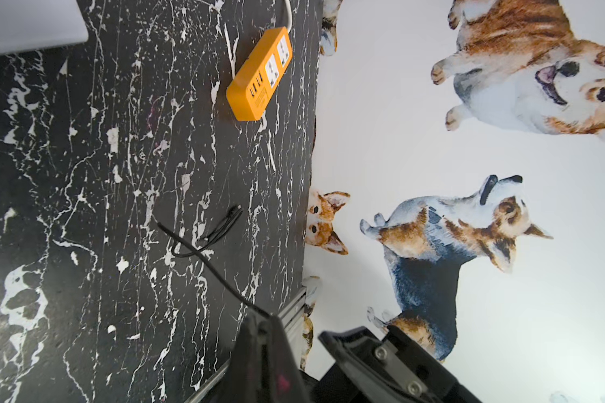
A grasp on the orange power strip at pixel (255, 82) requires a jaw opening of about 56 millimeters.
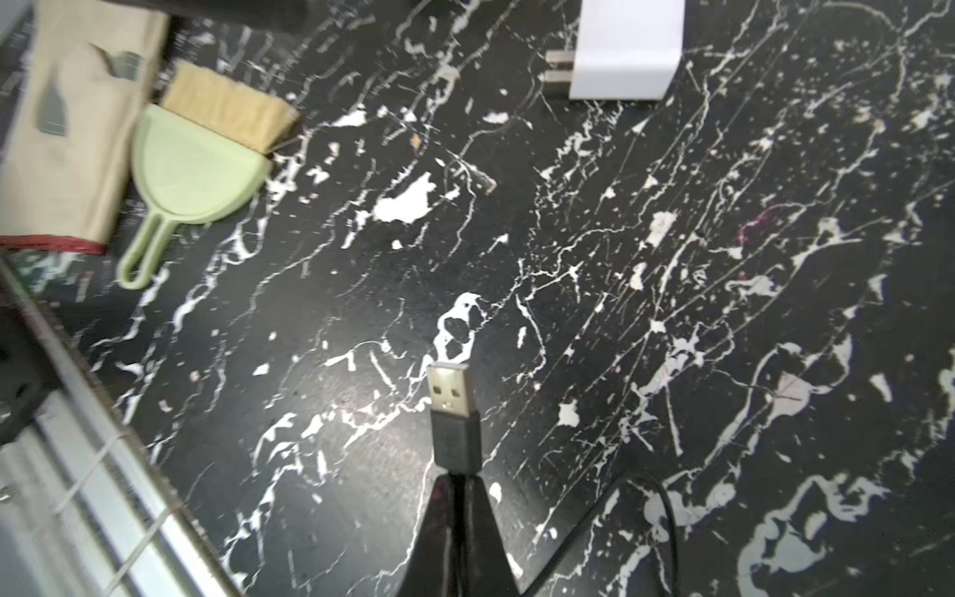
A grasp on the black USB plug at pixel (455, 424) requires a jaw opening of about 13 millimeters.
